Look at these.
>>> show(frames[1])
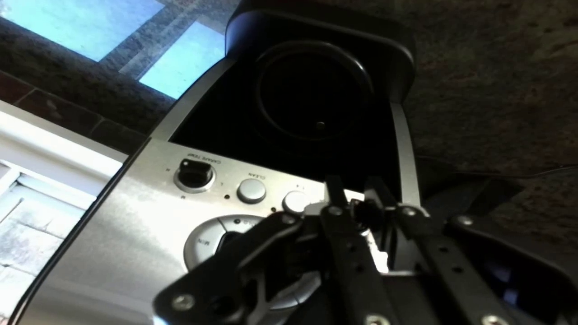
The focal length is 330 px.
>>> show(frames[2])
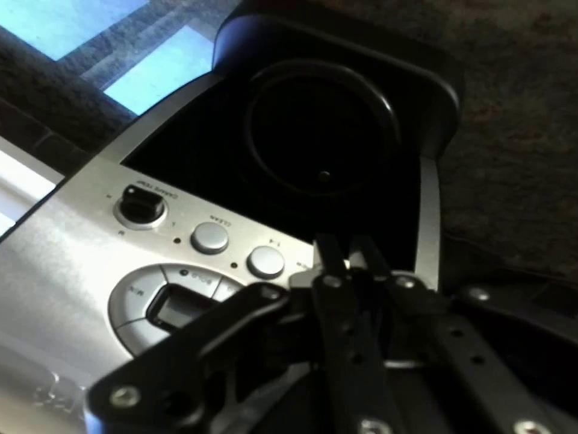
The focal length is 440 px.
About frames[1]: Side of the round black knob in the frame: left.
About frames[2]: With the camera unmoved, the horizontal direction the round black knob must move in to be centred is right.
